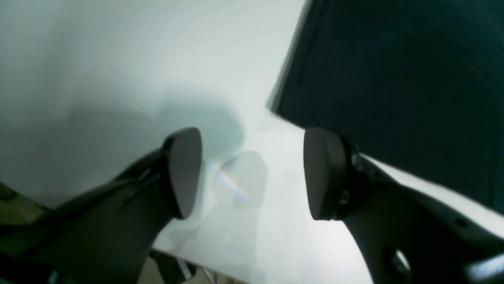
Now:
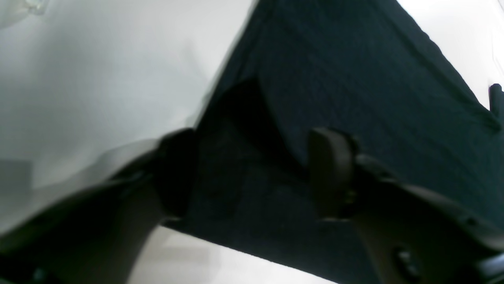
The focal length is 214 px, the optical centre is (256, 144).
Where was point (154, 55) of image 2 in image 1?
out of view
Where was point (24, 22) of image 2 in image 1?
out of view
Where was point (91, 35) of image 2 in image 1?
out of view
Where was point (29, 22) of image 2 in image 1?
out of view
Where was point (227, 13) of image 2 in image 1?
out of view
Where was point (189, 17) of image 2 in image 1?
out of view
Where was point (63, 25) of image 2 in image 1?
out of view
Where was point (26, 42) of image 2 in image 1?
out of view
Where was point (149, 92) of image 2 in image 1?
out of view
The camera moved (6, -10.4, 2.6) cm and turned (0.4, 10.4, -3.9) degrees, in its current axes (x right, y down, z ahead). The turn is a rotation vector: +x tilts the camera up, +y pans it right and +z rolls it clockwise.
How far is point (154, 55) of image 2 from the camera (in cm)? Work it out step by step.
Match in image 1: out of view, so can't triangulate
Depth ≈ 14.8 cm
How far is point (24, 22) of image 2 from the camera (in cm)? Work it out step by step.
Match in image 1: out of view, so can't triangulate
Depth ≈ 12.3 cm
